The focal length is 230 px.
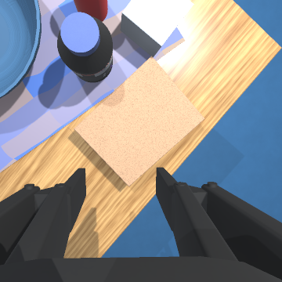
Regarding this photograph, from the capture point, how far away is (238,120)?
3.467ft

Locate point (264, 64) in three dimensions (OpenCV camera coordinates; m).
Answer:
(0.159, -0.099, 0.308)

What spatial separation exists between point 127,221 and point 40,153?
15.1cm

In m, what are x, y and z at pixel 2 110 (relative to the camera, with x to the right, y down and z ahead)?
(-0.175, -0.039, 0.272)

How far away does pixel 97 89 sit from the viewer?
0.284 metres

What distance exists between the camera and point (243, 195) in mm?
1110

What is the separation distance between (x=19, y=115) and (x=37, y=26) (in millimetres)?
114

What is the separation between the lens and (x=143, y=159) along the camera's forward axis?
27.3 centimetres

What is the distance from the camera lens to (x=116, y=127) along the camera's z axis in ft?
0.866

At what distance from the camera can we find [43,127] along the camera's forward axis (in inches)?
11.07

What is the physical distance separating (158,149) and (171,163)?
4.7 centimetres

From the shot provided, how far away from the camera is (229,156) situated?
107.6 cm

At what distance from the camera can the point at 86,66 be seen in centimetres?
20.0

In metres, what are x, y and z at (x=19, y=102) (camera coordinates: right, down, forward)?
(-0.154, -0.048, 0.273)

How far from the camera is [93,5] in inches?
8.81
